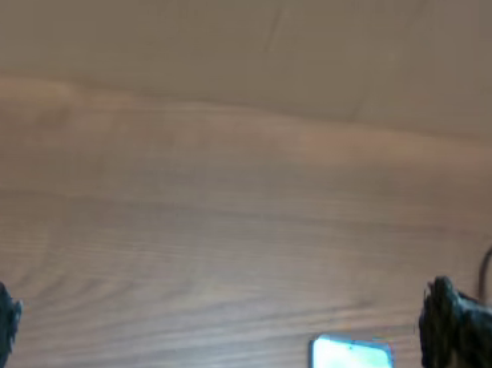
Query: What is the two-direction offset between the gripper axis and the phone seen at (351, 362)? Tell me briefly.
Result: You'd move 115 mm right and 267 mm down.
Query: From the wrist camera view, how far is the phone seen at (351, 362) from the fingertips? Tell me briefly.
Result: Looks like 350 mm.
